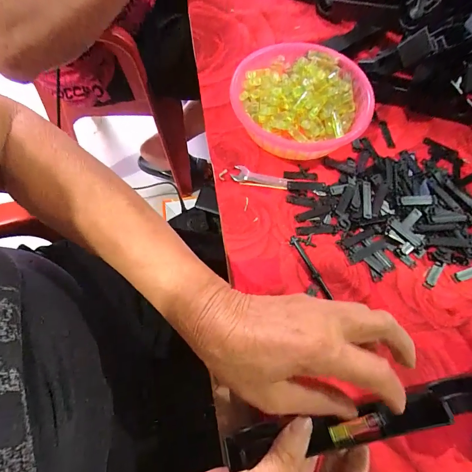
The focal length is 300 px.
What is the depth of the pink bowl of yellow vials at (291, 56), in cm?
39.1
